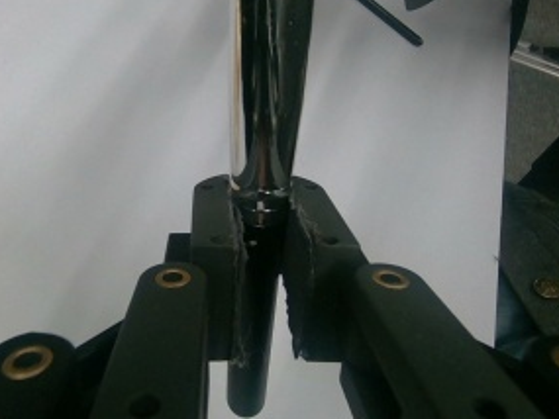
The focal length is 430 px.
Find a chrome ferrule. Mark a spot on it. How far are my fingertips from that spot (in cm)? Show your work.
Where the fingertips would meet: pixel (254, 212), depth ≈ 11.4 cm
Chrome ferrule: pixel (271, 10), depth ≈ 7.6 cm
Forward = object depth - fingertip depth = 7.6 - 11.4 = -3.8 cm
Right of the fingertips ≈ 0.0 cm
Down from the fingertips ≈ -3.9 cm
Straight-line distance = √(forward² + right² + down²) = √((-3.8)² + 0.0² + (-3.9)²) = 5.4 cm
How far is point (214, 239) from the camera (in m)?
0.082
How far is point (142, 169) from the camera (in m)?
0.228
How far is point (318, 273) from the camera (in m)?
0.077
